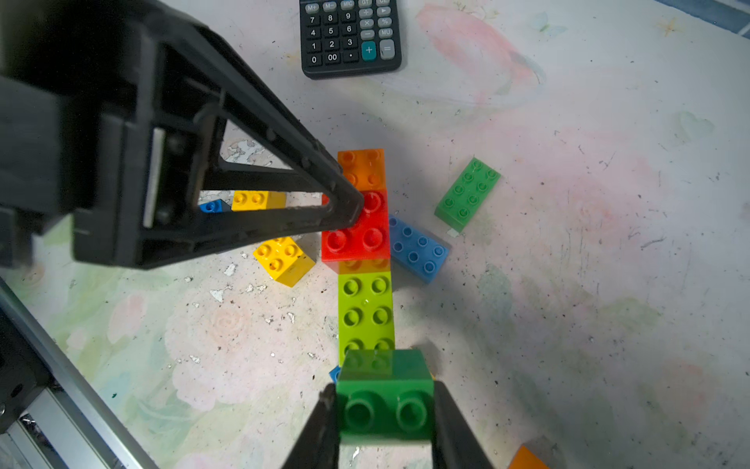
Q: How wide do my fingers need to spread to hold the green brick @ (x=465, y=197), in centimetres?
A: Something like 3.1 centimetres.
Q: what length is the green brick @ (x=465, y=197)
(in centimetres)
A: I'd guess 6.8 centimetres.
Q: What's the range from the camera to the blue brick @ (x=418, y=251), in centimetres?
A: It's 24.1 centimetres away.
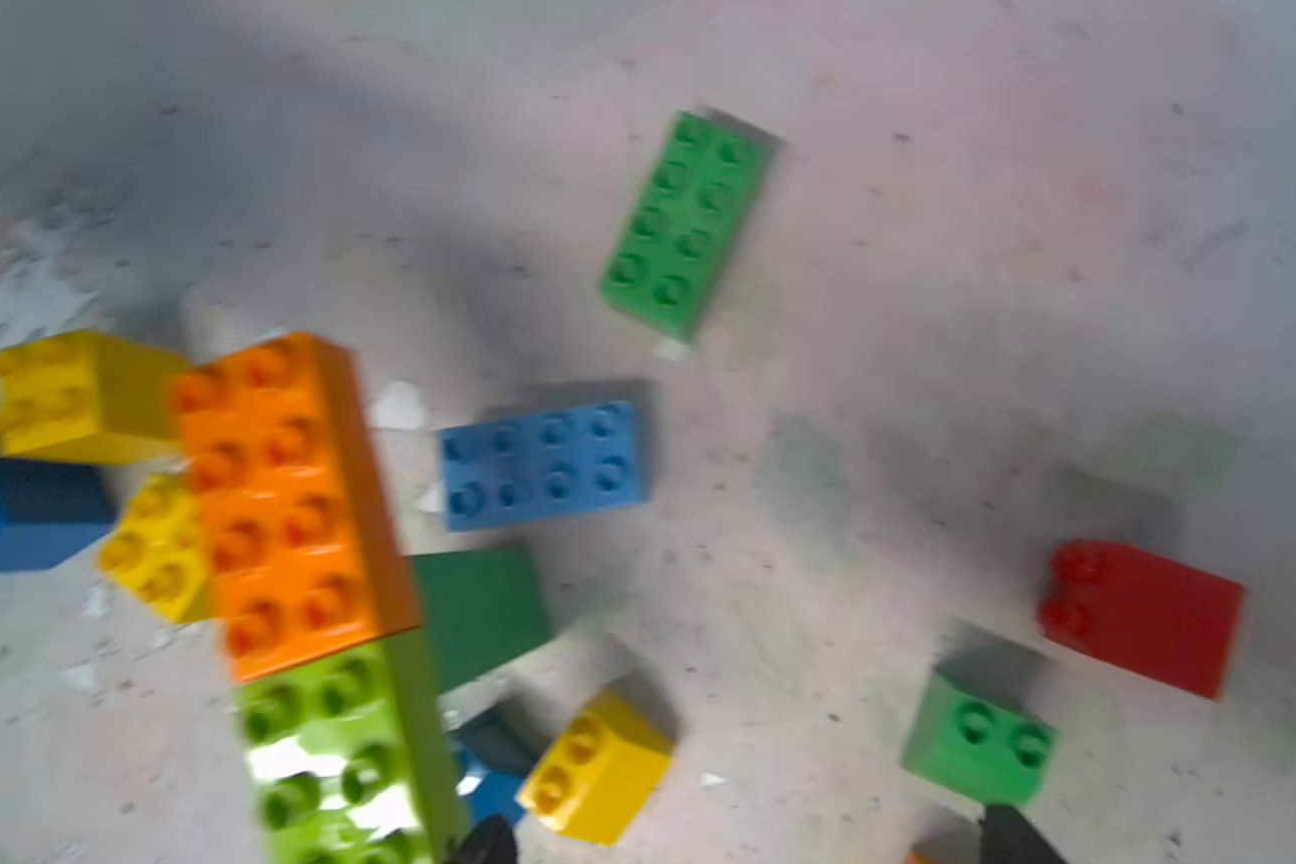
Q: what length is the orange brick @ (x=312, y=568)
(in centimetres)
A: I'd guess 6.3 centimetres.
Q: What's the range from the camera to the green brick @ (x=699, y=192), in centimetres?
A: It's 22.3 centimetres away.
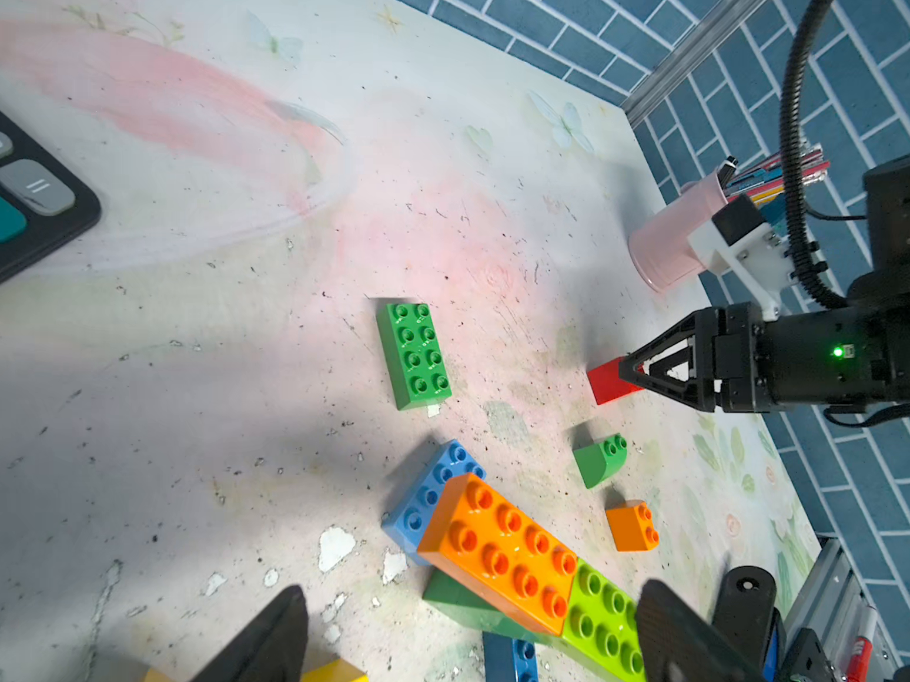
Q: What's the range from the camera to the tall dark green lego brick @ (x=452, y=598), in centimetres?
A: It's 20.4 centimetres away.
